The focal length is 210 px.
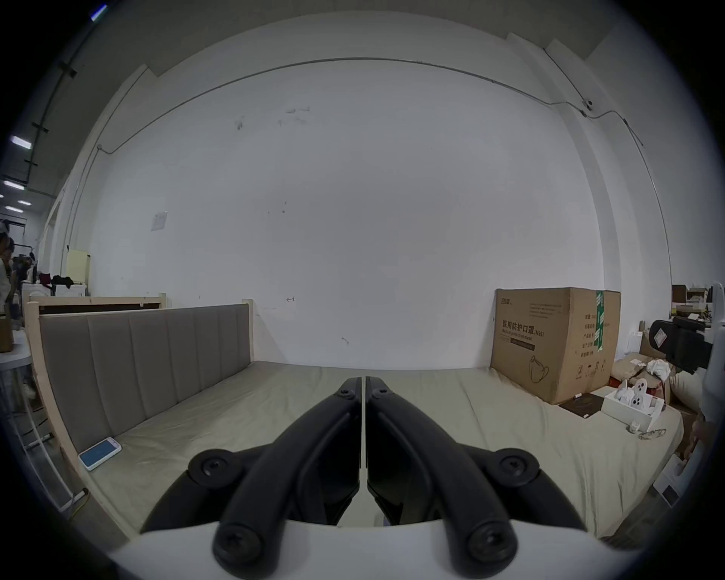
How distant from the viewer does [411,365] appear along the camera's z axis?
3.961 ft

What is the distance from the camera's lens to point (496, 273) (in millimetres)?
1208

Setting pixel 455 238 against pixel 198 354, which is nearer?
pixel 198 354

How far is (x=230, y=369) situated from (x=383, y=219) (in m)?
1.196

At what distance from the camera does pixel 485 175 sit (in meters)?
1.212

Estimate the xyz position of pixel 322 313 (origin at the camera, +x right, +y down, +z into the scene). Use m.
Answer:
(-0.235, 0.132, 1.226)

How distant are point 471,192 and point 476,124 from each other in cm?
68.9

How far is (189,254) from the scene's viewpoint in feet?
4.098

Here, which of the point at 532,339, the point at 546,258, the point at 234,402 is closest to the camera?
the point at 234,402

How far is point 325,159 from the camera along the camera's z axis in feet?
4.069

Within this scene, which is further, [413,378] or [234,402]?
[413,378]

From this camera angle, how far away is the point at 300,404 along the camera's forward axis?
732 mm

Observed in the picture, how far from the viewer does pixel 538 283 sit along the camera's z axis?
1.196m

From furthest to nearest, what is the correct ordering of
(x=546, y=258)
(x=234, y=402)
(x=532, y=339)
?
(x=546, y=258) → (x=532, y=339) → (x=234, y=402)

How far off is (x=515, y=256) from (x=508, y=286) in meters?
0.217

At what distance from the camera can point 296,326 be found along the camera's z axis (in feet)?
4.026

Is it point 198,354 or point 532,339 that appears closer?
point 198,354

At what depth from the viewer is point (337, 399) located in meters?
0.084

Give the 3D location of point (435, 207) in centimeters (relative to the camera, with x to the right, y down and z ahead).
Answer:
(45.4, -52.1, 122.2)

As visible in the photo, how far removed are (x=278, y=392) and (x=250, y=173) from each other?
1414 mm

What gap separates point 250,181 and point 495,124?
199.0 cm

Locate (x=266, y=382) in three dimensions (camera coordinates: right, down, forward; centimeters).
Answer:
(-45.7, 43.7, 89.9)

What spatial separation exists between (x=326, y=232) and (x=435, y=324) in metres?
0.844
